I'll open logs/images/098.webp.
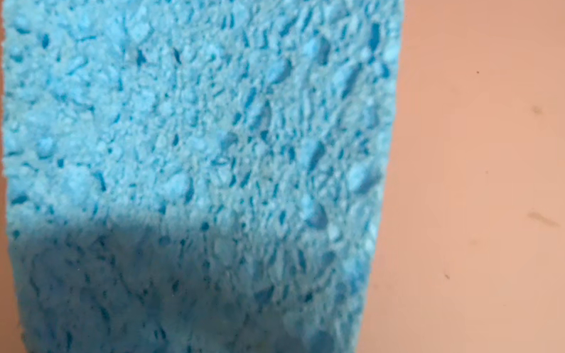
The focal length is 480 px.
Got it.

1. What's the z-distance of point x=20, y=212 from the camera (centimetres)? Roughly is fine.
7 centimetres
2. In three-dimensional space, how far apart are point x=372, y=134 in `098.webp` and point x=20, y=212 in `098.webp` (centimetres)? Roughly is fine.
6 centimetres
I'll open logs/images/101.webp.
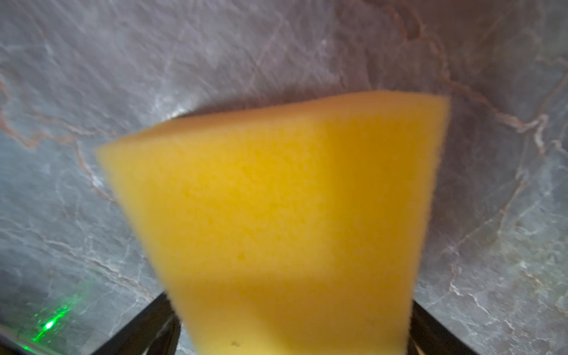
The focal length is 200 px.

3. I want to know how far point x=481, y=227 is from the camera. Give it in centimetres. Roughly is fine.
9 centimetres
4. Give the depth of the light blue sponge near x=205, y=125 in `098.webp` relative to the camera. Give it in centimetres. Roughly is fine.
7 centimetres
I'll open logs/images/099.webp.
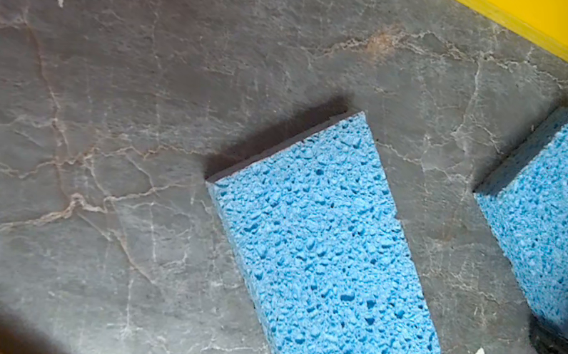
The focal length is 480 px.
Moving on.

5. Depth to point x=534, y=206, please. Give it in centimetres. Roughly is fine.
26 centimetres
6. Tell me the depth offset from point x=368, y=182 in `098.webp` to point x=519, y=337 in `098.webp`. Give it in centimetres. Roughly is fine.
6 centimetres
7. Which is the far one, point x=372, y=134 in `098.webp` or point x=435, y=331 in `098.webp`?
Point x=435, y=331 in `098.webp`
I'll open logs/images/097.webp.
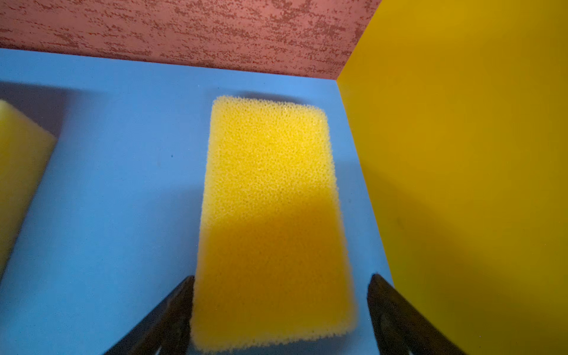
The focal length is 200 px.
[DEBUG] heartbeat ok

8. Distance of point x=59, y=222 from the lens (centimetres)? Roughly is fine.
10 centimetres
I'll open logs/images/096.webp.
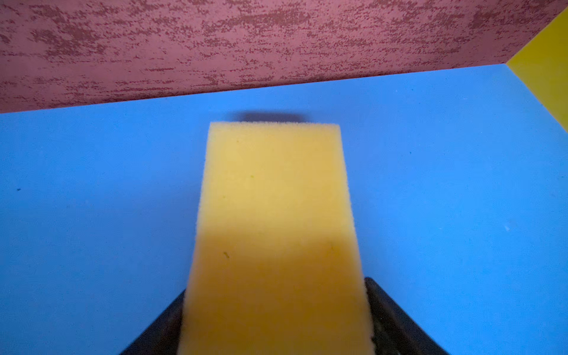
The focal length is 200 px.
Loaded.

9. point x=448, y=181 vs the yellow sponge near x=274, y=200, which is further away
Point x=448, y=181
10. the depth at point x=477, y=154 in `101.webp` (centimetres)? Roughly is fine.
7 centimetres
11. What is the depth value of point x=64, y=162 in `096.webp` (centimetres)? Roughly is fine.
13 centimetres
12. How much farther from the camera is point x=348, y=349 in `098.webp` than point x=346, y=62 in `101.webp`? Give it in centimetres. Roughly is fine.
2 centimetres
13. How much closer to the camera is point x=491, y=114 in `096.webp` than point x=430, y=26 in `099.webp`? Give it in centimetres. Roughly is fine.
9 centimetres
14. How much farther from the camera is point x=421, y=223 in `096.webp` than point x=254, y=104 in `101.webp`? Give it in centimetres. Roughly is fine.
5 centimetres
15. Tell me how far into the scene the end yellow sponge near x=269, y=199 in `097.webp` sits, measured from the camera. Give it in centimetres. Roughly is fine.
10 centimetres
